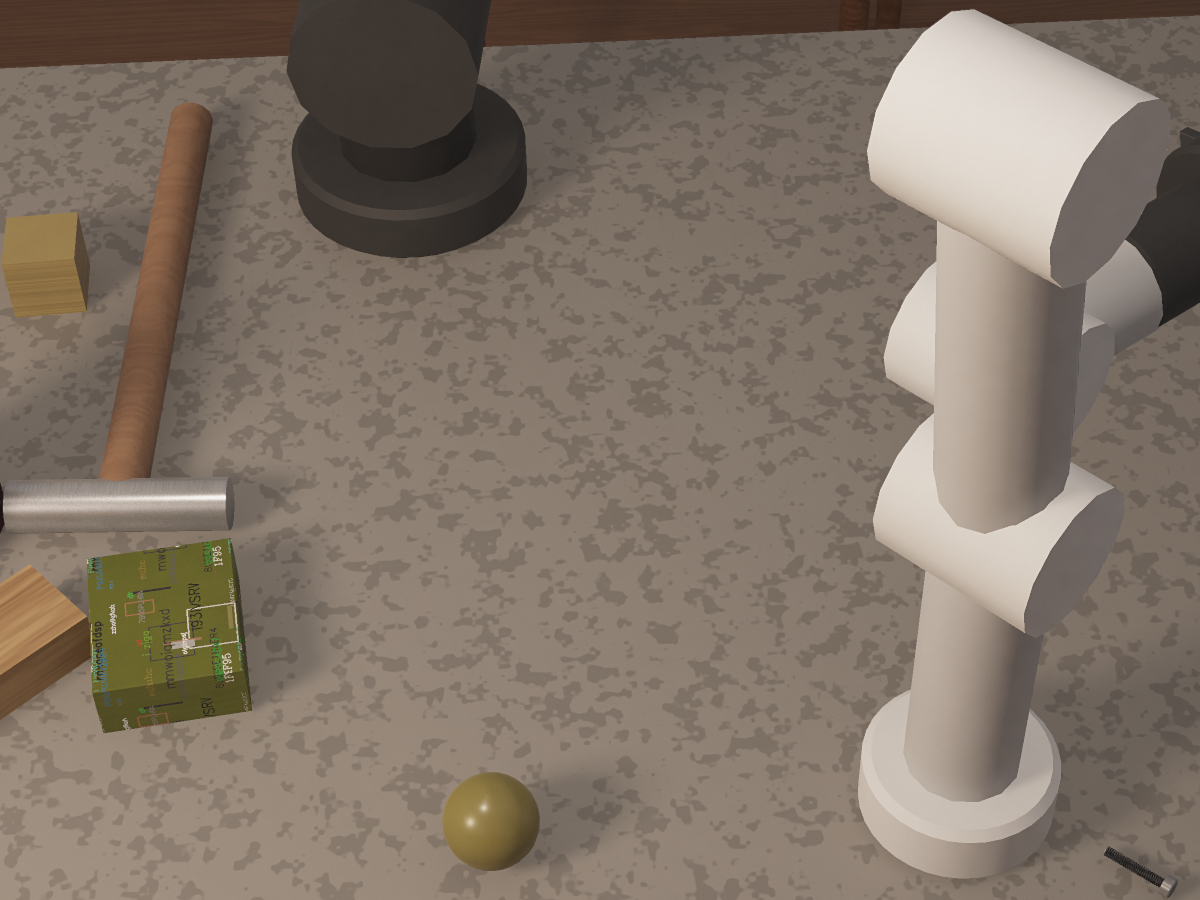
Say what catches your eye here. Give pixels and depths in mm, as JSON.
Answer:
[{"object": "bolt", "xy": [1143, 872], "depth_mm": 1029}, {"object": "ball", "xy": [491, 821], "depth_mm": 1014}]

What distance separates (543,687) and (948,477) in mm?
294

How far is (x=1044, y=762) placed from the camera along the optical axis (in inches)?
40.75

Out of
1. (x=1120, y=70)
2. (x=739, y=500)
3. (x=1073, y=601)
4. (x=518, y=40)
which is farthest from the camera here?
(x=518, y=40)

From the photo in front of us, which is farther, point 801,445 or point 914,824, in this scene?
point 801,445

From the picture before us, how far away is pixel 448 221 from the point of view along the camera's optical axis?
1.307m

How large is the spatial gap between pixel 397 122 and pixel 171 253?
0.480 ft

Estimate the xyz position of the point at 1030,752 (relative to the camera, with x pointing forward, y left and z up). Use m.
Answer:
(1.039, -0.189, -0.133)

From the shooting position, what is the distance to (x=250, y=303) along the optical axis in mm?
1301

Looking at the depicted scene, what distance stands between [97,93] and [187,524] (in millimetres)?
378

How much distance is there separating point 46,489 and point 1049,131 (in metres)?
0.614

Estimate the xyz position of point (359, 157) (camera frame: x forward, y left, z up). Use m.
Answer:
(1.314, 0.134, 0.162)

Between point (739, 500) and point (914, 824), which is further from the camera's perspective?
point (739, 500)

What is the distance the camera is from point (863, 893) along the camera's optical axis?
3.384ft

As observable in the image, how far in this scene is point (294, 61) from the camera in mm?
1241

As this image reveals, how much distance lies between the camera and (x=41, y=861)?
3.447ft

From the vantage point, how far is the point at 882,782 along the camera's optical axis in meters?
1.029

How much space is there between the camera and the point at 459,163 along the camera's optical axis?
1326 millimetres
